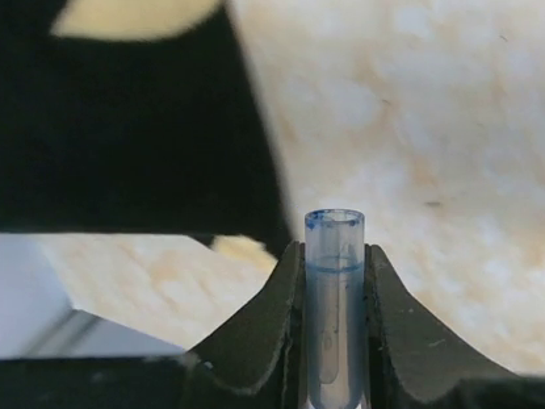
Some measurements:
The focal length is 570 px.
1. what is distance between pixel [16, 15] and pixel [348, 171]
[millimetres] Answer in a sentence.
The distance separating pixel [16, 15] and pixel [348, 171] is roughly 155mm.
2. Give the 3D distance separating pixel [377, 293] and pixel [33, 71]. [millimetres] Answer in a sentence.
A straight line from pixel [377, 293] to pixel [33, 71] would be 159mm long.
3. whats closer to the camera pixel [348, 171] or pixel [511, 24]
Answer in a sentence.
Depth-wise, of pixel [348, 171] and pixel [511, 24], the nearer is pixel [511, 24].
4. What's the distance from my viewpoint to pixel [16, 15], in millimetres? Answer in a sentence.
From the lens, pixel [16, 15] is about 200mm away.
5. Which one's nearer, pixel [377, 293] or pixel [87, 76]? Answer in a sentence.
Of the two, pixel [377, 293] and pixel [87, 76], the one nearest the camera is pixel [377, 293].
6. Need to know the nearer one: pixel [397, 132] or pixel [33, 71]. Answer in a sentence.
Looking at pixel [397, 132] and pixel [33, 71], the camera sits closer to pixel [33, 71].
